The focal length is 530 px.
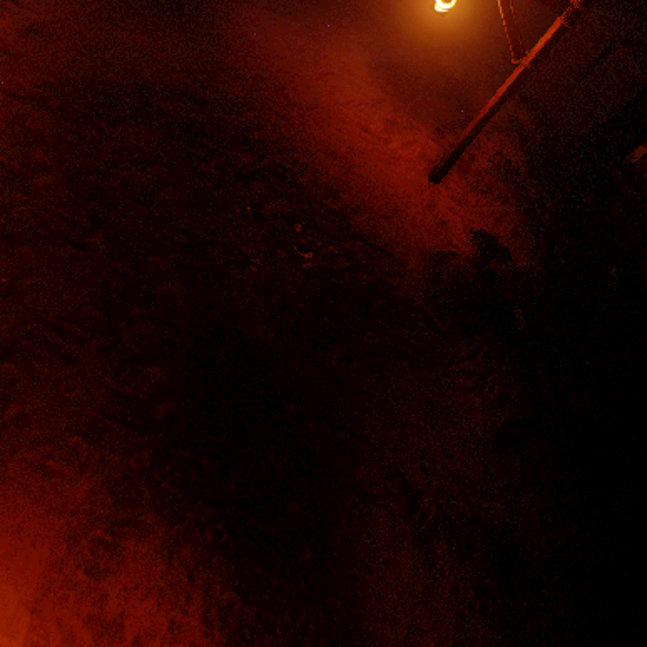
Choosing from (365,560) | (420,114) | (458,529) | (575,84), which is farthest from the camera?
(575,84)

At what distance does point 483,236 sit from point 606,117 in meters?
3.93

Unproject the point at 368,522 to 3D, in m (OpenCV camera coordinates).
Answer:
(0.43, 2.01, 5.75)

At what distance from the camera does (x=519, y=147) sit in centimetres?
1032

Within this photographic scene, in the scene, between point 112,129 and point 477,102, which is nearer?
point 112,129

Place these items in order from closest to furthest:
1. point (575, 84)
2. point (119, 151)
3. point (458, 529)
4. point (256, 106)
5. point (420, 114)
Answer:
1. point (458, 529)
2. point (119, 151)
3. point (256, 106)
4. point (420, 114)
5. point (575, 84)

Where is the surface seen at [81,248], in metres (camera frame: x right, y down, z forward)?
(-2.77, -0.86, 5.78)

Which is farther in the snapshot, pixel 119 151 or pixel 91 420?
pixel 119 151

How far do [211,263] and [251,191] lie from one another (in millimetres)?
1406

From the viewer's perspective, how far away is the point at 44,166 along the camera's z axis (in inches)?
238

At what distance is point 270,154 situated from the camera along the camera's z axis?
765 cm

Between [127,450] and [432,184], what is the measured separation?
6.25 m

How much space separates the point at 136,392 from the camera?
5325 millimetres

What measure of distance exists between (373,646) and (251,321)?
340 cm

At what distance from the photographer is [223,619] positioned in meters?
4.79

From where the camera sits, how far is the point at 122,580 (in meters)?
4.58

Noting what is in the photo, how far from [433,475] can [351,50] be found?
7640 mm

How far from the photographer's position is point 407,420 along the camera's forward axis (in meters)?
6.50

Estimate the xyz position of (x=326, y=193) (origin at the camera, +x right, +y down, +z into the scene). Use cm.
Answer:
(2, -193, 775)

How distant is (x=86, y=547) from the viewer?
4572 millimetres

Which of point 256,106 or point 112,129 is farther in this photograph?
point 256,106

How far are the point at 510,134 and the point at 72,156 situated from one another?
315 inches

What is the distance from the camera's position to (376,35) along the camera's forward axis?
33.9ft
